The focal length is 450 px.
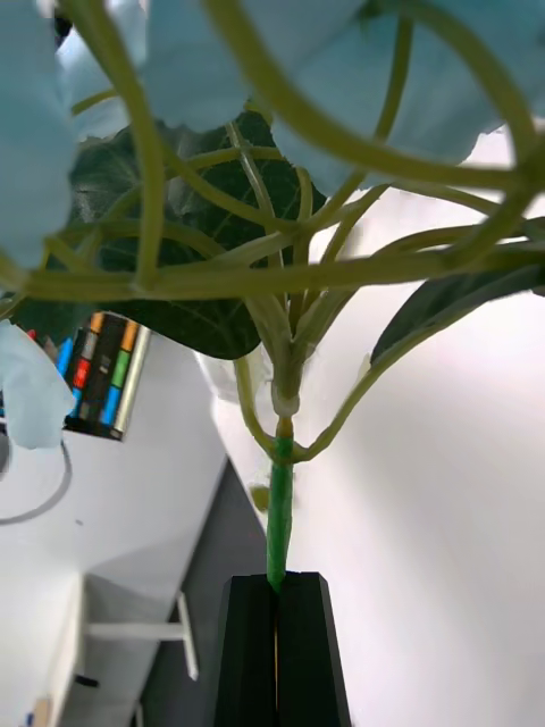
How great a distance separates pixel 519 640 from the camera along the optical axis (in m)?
0.33

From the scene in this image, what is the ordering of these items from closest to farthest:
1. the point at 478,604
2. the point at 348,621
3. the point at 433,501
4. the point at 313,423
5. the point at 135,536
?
the point at 478,604 < the point at 433,501 < the point at 348,621 < the point at 313,423 < the point at 135,536

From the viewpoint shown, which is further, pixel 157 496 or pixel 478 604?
pixel 157 496

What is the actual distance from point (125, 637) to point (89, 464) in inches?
46.08

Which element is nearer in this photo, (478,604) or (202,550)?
(478,604)

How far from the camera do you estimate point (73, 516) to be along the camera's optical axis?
2.61m

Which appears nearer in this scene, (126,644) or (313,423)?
(313,423)

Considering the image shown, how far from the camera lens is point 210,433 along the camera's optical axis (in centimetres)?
275.3

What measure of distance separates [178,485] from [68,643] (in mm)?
1067

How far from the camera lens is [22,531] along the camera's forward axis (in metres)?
2.51

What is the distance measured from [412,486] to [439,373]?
0.12 meters

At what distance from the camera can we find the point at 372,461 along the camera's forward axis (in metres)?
0.53

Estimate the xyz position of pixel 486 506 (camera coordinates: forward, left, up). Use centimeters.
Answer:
(38.0, -18.9, -12.1)

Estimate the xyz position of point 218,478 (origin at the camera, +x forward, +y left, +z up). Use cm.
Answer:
(290.6, 31.3, -74.0)

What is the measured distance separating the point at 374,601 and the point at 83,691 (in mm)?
3512

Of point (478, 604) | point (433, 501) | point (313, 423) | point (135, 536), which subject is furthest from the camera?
point (135, 536)

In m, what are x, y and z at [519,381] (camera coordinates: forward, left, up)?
(0.380, -0.217, -0.014)

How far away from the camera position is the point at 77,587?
2742 millimetres

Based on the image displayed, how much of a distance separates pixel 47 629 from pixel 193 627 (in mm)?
926

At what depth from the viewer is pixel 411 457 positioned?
47.3 centimetres

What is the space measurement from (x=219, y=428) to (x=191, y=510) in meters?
2.09

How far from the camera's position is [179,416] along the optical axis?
8.615 ft

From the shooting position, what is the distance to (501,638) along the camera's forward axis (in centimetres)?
34.2
